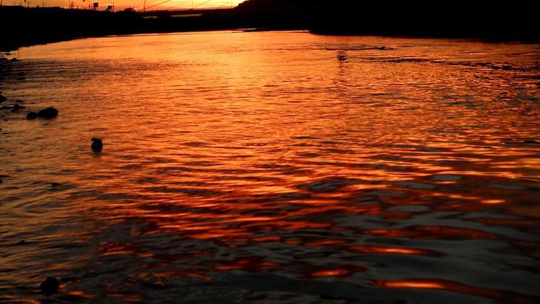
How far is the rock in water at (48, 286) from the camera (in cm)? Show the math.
Edge pixels: (39, 285), (60, 285)
Actual size: about 18.1 cm
Size in the image = 60 - 39 = 21 px
Focal length: about 590 px
Depth = focal length * actual size / size in the image = 590 * 18.1 / 21 = 508.5 cm
